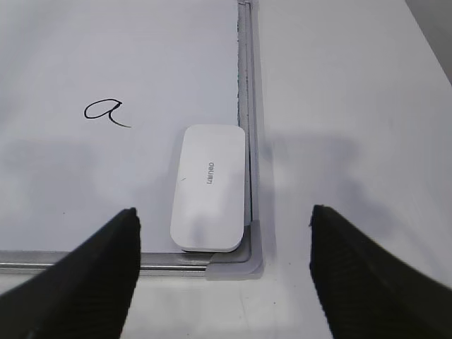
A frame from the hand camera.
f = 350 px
Is the arm lined up on the white eraser at (209, 194), give or take 1 inch?
A. Yes B. No
Answer:
B
After a 10 inches push forward along its pointing axis, is the end effector still shy of the white eraser at (209, 194)?
A. No B. Yes
Answer:
A
